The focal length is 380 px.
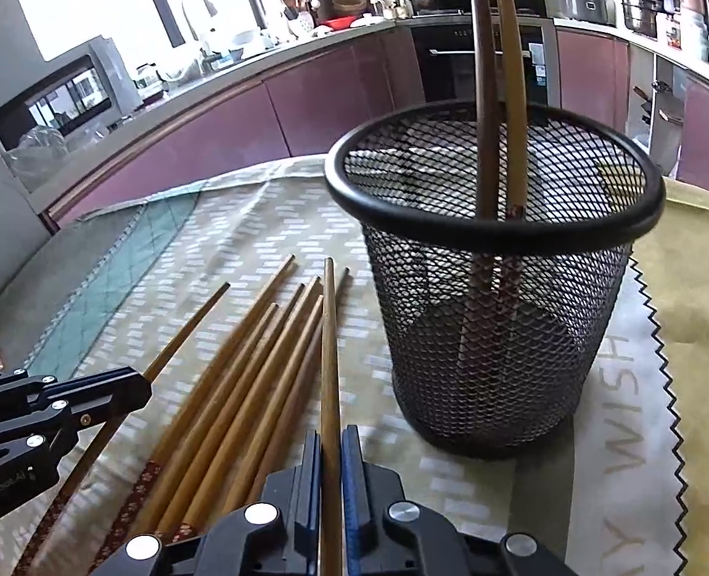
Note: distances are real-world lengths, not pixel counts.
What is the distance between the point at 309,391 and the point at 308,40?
1506 millimetres

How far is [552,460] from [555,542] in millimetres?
31

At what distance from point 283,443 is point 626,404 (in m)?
0.146

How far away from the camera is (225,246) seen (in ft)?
0.885

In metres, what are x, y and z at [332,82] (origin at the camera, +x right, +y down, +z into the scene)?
(-0.073, -0.838, 1.376)

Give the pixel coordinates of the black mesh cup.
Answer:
[491,316]

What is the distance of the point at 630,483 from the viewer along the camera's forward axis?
0.098m

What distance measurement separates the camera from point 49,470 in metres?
0.091

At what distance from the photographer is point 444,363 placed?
10.1 cm

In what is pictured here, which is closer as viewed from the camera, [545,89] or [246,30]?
[246,30]

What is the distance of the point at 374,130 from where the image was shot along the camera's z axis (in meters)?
0.117

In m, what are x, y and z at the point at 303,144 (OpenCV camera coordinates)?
(-0.168, -0.498, 1.232)

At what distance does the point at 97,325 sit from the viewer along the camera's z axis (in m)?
0.245

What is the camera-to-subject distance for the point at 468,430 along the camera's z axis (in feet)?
0.382

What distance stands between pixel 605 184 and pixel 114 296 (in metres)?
0.327

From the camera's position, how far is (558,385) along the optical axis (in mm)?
97

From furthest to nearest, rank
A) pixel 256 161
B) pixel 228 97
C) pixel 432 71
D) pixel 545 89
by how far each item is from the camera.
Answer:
1. pixel 432 71
2. pixel 545 89
3. pixel 256 161
4. pixel 228 97

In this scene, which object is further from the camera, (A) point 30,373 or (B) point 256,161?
(B) point 256,161
